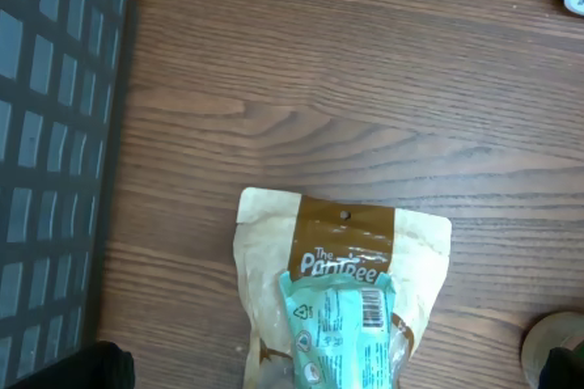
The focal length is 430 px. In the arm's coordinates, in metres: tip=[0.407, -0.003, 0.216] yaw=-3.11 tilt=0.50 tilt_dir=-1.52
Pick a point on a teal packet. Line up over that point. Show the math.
Teal packet: at (339, 307)
Spot straight below the gripper: (331, 280)
Offset right in the picture ≈ 0.006 m
Offset up in the picture ≈ -0.015 m
Picture right, in the arm's axes = (cos(yaw), sin(yaw)) = (cos(-3.11), sin(-3.11)) = (-1.000, -0.032)
Picture up, in the arm's axes = (-sin(yaw), cos(yaw)) = (0.032, -1.000)
Move = offset right × picture right + offset up × picture up = 0.006 × (-1.000, -0.032) + (-0.015) × (0.032, -1.000) = (-0.006, 0.015) m
Target = tip + move = (0.407, -0.003) + (-0.006, 0.015) = (0.401, 0.012) m
Length of the move = √((-0.006)² + 0.015²) = 0.016 m
Lined up before the move (within 0.02 m)? 0.016 < 0.02, so yes
